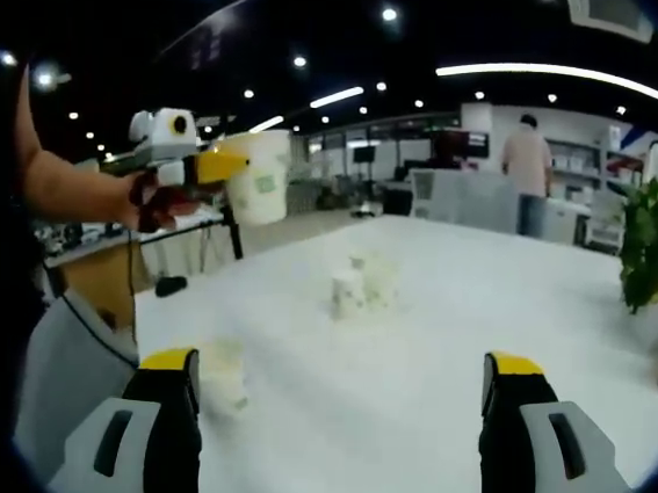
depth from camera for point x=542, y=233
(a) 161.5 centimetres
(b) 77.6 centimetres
a

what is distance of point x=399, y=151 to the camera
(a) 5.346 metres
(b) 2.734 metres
a

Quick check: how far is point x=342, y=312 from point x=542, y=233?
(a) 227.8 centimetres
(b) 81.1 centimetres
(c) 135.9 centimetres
a

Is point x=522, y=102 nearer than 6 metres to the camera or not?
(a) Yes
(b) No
a

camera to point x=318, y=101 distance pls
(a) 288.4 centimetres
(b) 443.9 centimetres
b

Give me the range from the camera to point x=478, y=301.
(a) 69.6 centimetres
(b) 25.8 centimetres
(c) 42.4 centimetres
c

